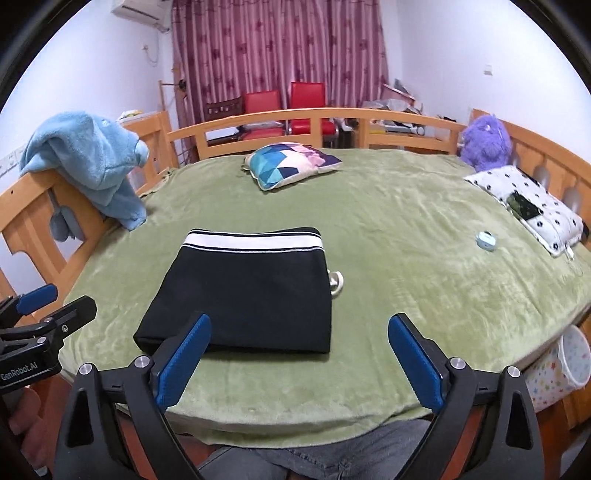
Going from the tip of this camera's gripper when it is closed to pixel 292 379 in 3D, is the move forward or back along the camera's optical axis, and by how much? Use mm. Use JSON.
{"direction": "forward", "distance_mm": 163}

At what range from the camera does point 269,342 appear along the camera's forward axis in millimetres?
306

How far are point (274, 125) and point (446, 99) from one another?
1.577 metres

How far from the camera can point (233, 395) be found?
27.3 cm

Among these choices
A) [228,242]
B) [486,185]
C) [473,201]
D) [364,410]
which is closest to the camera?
[364,410]

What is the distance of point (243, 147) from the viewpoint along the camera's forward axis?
1163 millimetres

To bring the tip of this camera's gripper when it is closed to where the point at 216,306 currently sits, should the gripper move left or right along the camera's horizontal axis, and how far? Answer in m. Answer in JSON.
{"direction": "left", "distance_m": 0.139}

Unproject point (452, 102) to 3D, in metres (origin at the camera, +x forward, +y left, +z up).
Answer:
(1.250, -1.258, 1.229)

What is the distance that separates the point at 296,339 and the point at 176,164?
1340 millimetres

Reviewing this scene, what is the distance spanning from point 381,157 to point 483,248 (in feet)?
2.492

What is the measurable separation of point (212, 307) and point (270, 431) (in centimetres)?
22.7

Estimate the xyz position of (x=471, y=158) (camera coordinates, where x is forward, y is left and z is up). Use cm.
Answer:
(103.2, -107.1, 58.4)

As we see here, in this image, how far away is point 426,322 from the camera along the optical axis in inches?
13.59

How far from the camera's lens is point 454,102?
1.229 meters

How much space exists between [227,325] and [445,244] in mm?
543

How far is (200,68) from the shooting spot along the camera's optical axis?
1714 mm

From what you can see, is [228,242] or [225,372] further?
[228,242]

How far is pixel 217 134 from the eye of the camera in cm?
180.7

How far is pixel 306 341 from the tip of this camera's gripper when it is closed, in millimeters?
201

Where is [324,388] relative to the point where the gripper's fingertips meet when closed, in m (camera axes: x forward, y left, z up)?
(0.150, -0.034, -0.156)

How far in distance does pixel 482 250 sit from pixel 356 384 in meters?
0.505

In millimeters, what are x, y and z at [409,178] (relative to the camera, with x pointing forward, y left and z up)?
(866, -473, 316)

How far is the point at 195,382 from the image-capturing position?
283 millimetres

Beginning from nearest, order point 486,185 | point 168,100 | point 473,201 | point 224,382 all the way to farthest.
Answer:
point 224,382, point 473,201, point 486,185, point 168,100

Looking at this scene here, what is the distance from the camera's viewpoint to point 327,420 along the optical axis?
0.252m

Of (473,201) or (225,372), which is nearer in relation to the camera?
(225,372)

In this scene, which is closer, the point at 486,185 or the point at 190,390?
the point at 190,390
